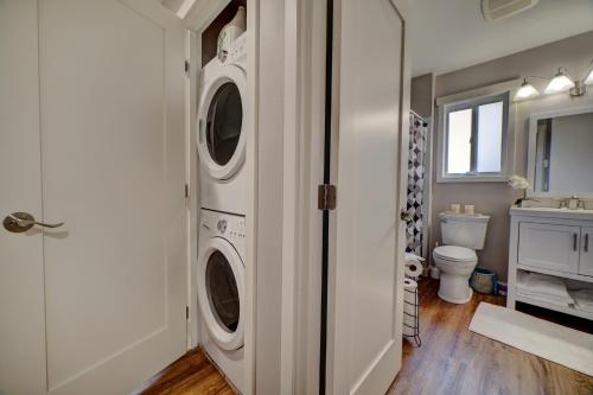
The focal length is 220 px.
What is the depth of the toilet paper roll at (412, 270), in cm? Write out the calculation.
Edge pixels: (404, 270), (423, 270)
Actual span ≈ 12.7 cm
Span in pixels = 423 − 404 = 19 px
Distance from the camera = focal length × actual span ÷ span in pixels = 220 × 12.7 ÷ 19 = 147.1 cm
